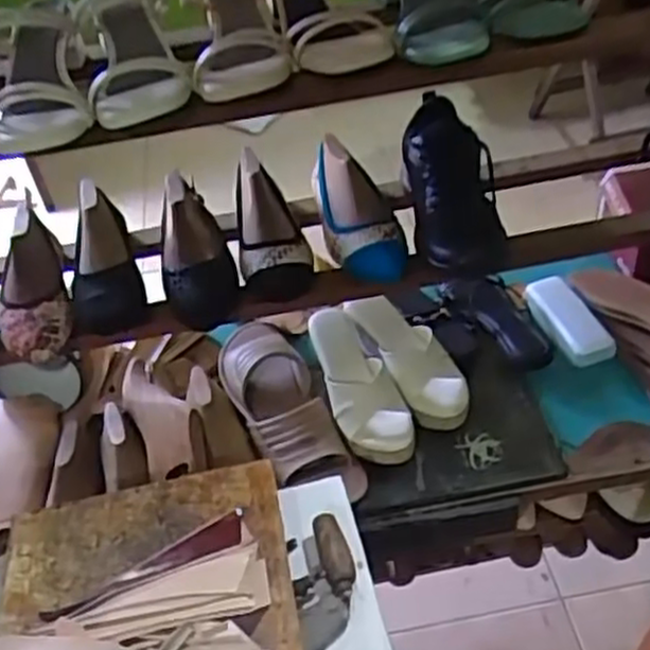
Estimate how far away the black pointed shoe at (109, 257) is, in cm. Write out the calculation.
Edge pixels: (90, 178), (104, 334)
Physical span parallel to the image plane ≈ 17.6 cm
Apparent span = √((104 − 90)² + (334 − 178)²) = 157 px
Focal length ≈ 800 px
Distance = focal length × physical span / apparent span = 800 × 17.6 / 157 = 89.7 cm
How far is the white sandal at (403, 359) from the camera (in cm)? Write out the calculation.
Edge pixels: (369, 298), (457, 428)
Physical span parallel to the image plane ≈ 20.3 cm
Apparent span = √((457 − 369)² + (428 − 298)²) = 157 px
Distance = focal length × physical span / apparent span = 800 × 20.3 / 157 = 103.4 cm
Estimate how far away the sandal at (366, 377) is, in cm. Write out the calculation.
Edge pixels: (315, 312), (400, 464)
Physical span parallel to the image plane ≈ 21.8 cm
Apparent span = √((400 − 315)² + (464 − 312)²) = 174 px
Distance = focal length × physical span / apparent span = 800 × 21.8 / 174 = 100.2 cm
